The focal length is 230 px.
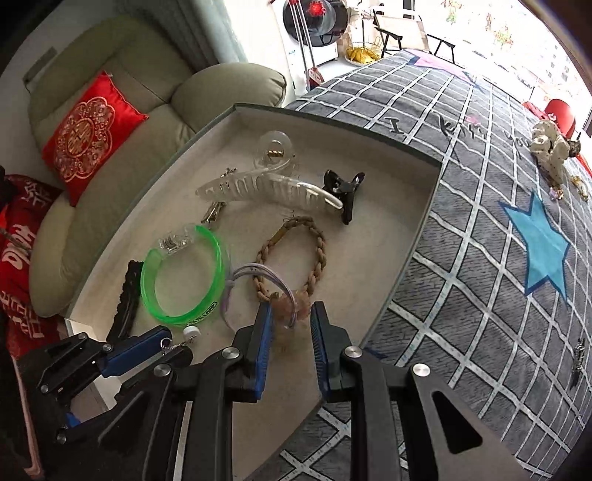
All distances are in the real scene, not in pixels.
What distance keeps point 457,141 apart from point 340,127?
0.141 m

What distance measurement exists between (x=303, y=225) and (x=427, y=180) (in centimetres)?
9.7

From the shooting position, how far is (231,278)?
14.9 centimetres

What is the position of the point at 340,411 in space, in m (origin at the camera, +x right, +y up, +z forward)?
(0.030, -0.094, 0.109)

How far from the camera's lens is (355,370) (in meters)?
0.072

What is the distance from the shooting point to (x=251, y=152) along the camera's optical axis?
198mm

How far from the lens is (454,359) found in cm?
10.6

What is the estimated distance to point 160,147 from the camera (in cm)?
39.8

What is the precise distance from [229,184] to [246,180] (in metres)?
0.015

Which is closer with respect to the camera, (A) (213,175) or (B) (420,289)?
(B) (420,289)

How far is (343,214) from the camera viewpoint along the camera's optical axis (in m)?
0.145

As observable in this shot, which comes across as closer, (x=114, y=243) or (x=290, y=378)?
(x=290, y=378)

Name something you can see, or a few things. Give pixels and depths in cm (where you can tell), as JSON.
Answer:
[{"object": "braided bracelet", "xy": [292, 255]}, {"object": "small black clip", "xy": [342, 189], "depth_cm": 14.2}, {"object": "lilac hair tie", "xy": [255, 281]}, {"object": "grey checked bedspread", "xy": [481, 259], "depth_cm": 12.5}]

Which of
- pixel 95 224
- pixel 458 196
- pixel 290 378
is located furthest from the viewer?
pixel 95 224

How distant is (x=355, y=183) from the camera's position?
0.147 metres

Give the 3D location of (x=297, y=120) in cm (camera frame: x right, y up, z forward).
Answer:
(0.7, 11.5, 17.4)

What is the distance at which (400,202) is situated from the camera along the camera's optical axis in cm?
14.8
